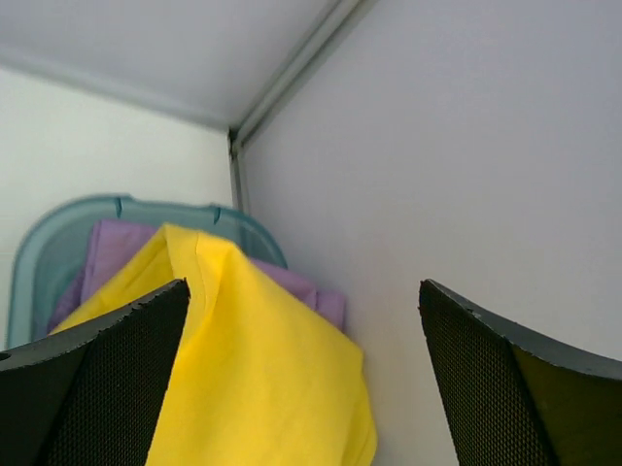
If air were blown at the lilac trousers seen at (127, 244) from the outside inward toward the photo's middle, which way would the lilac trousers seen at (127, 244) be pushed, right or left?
right

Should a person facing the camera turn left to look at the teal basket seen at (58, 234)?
no

